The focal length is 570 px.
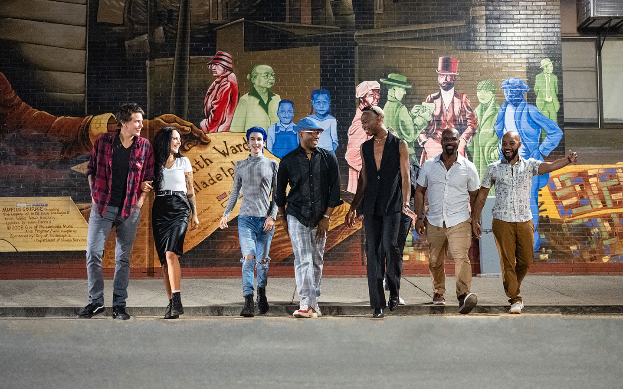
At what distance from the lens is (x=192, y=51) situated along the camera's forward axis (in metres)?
11.0

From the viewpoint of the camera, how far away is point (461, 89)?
429 inches

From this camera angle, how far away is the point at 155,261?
10.9 metres

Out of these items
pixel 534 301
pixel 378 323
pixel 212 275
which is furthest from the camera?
pixel 212 275

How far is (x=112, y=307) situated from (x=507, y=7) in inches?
348

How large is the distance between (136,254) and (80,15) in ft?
15.6

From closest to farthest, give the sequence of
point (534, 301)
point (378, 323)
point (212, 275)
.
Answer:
1. point (378, 323)
2. point (534, 301)
3. point (212, 275)

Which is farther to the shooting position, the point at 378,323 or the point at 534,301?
the point at 534,301

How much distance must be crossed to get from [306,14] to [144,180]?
18.1 feet

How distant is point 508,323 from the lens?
6.29m

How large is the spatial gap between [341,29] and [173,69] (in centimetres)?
329

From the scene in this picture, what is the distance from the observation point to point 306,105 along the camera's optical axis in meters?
10.9

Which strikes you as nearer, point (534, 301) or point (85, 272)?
point (534, 301)

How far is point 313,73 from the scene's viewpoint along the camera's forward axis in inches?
428

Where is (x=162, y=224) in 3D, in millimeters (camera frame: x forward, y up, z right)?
(6921, -361, -1787)

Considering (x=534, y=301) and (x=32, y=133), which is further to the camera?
(x=32, y=133)

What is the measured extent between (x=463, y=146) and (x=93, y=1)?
7.62m

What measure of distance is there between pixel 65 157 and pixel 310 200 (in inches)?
246

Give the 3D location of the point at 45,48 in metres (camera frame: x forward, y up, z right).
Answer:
(11.09, 2.80, -5.10)

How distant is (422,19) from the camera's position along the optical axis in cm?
1093

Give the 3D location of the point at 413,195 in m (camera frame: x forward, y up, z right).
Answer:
(7.99, -0.02, 1.43)

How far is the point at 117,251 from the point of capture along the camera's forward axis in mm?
6844

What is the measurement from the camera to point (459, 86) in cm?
1091
